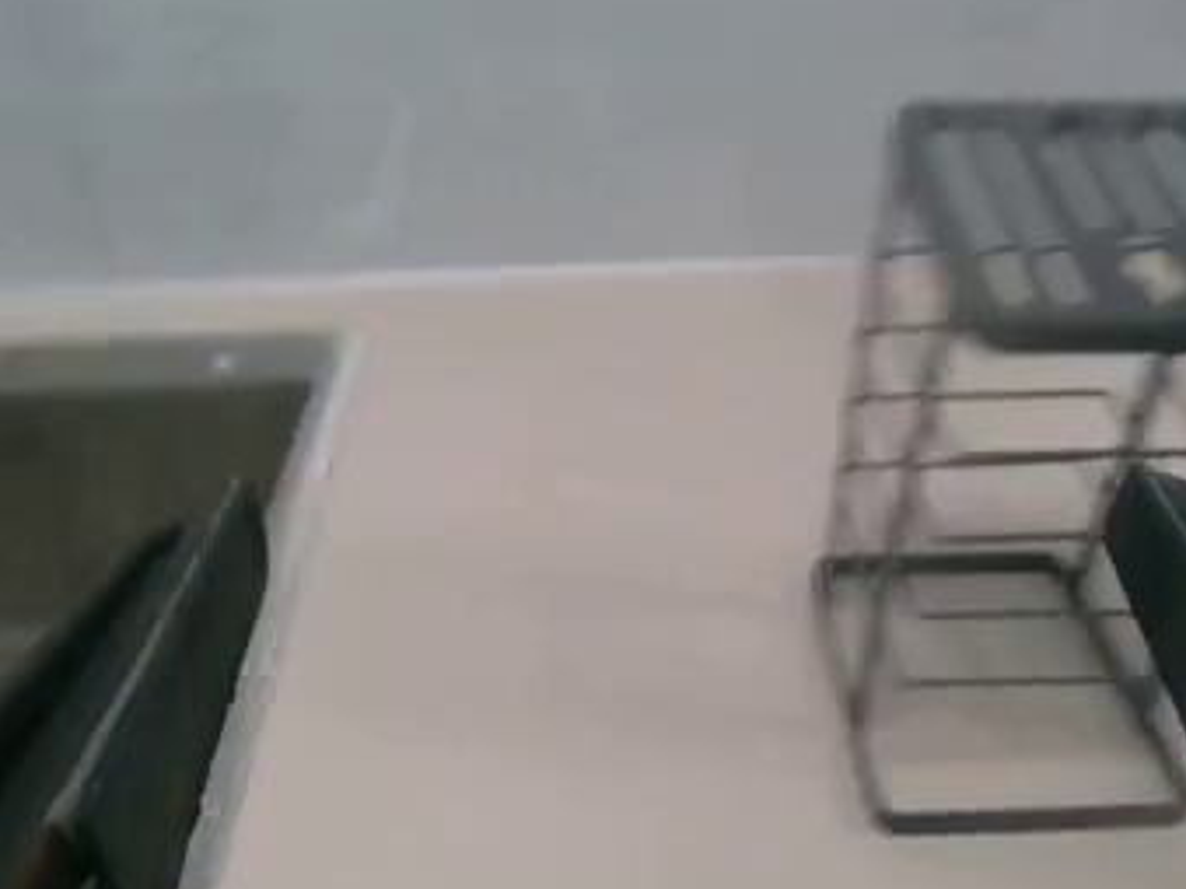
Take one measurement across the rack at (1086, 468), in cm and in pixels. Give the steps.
True span ≈ 26.6 cm
Edge pixels: (1024, 826), (1150, 102)
Span in pixels = sqrt((1150 - 1024)^2 + (826 - 102)^2) = 735 px
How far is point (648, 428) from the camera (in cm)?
68.4
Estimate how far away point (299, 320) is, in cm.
80.8
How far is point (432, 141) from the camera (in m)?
0.79
